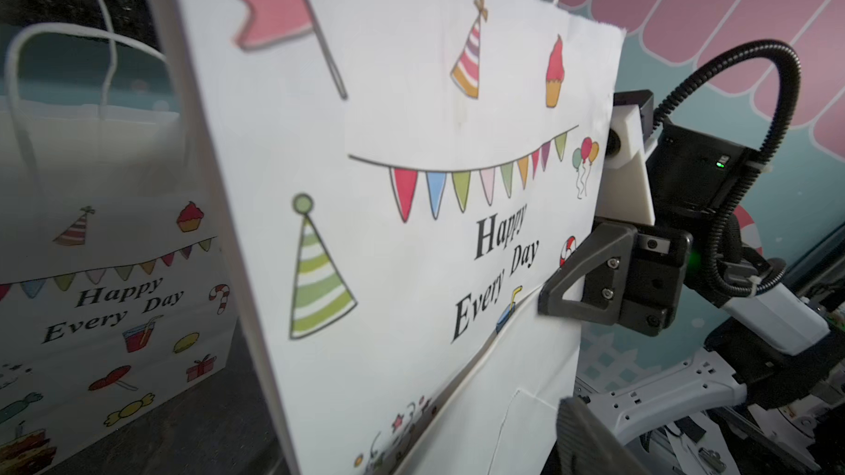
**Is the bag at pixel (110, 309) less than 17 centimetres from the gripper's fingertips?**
No

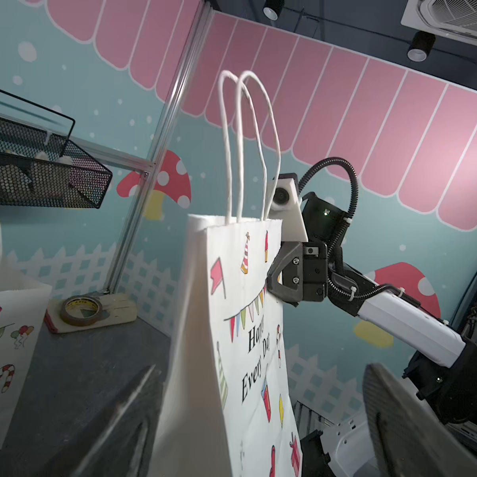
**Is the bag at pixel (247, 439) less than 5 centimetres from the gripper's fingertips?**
No

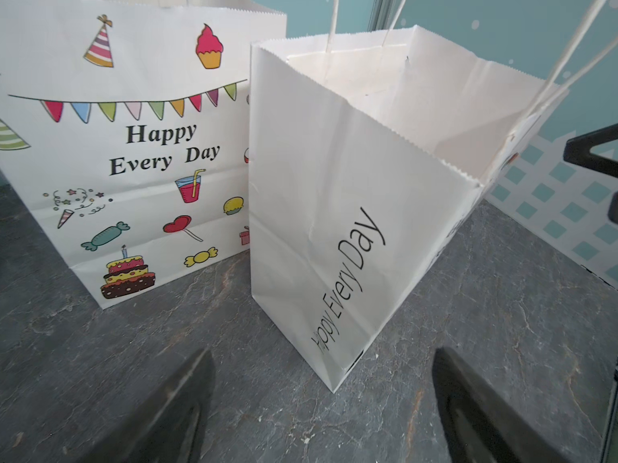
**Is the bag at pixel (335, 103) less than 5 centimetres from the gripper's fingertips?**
No

